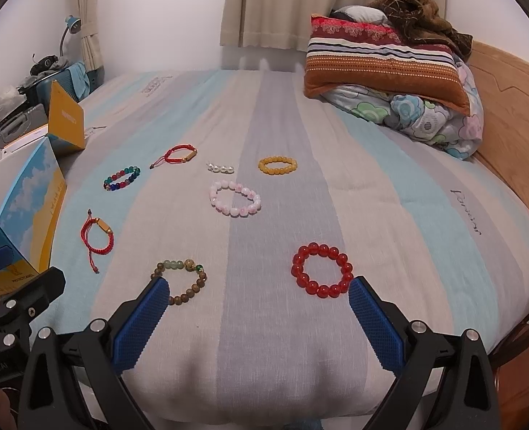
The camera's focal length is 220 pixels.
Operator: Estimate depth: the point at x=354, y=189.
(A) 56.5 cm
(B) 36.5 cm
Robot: (B) 36.5 cm
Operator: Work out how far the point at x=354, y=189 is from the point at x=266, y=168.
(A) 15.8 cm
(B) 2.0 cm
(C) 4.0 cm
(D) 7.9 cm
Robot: (A) 15.8 cm
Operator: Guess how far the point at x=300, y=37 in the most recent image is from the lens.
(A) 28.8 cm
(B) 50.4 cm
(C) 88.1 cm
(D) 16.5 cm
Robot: (C) 88.1 cm
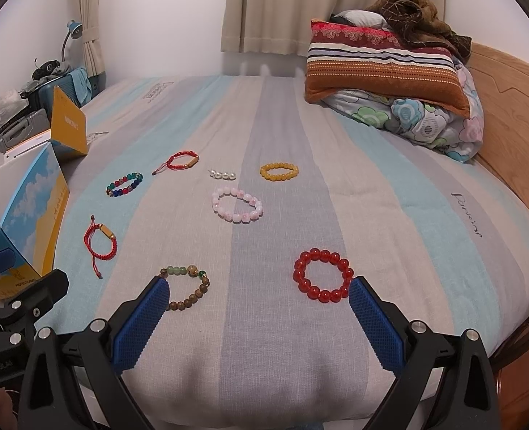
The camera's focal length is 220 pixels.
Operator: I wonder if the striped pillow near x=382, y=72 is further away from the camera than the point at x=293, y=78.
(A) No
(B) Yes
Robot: (A) No
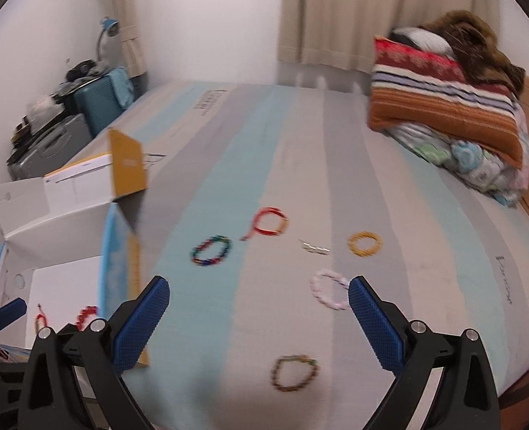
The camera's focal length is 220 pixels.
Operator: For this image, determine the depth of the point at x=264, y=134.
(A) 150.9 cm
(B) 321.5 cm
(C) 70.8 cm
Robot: (C) 70.8 cm
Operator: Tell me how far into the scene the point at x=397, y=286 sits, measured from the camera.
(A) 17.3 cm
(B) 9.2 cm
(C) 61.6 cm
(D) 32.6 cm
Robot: (D) 32.6 cm
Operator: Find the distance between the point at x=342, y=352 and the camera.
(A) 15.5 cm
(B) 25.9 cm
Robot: (B) 25.9 cm
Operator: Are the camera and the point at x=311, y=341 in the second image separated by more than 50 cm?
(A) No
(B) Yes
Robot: (A) No
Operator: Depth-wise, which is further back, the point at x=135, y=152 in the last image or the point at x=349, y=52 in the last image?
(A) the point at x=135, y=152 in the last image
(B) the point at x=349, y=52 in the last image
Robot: (B) the point at x=349, y=52 in the last image
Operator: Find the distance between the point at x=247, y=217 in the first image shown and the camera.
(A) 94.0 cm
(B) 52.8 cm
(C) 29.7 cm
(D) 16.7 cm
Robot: (C) 29.7 cm
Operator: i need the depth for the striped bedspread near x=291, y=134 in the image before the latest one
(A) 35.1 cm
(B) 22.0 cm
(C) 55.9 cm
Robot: (C) 55.9 cm
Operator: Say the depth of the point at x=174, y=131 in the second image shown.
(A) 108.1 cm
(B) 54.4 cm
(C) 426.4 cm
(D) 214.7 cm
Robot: (B) 54.4 cm
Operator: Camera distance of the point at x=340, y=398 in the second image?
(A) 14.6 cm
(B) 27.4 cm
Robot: (A) 14.6 cm
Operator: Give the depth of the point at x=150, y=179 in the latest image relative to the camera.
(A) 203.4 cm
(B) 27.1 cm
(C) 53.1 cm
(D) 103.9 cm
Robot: (C) 53.1 cm
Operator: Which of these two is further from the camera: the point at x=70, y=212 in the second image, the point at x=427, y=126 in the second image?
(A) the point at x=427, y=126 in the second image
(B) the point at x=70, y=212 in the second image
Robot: (A) the point at x=427, y=126 in the second image
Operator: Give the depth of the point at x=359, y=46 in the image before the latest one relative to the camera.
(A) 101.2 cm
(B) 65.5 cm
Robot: (B) 65.5 cm
